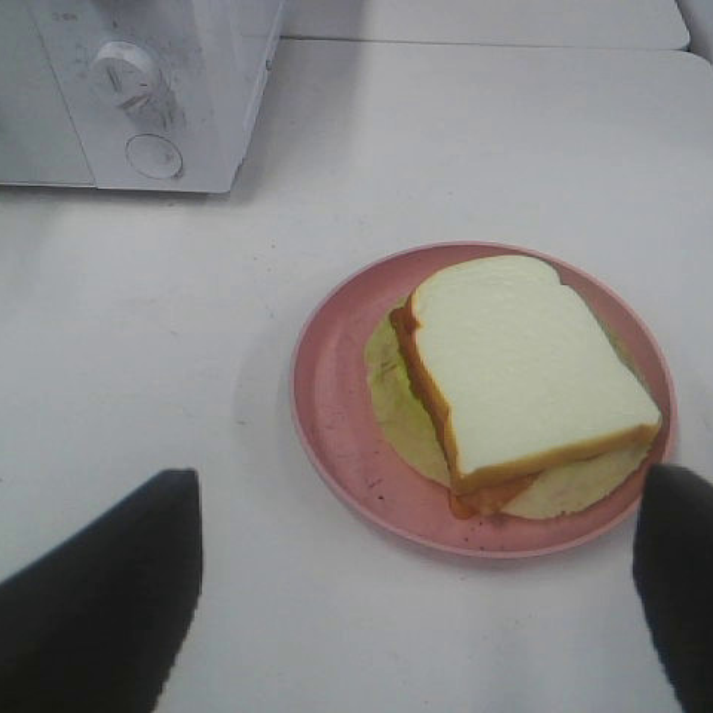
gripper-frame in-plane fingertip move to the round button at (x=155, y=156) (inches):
6.5 left, then 0.1 up
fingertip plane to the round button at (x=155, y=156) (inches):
15.9
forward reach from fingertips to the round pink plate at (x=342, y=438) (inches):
10.0
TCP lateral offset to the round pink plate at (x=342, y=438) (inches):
1.5 left
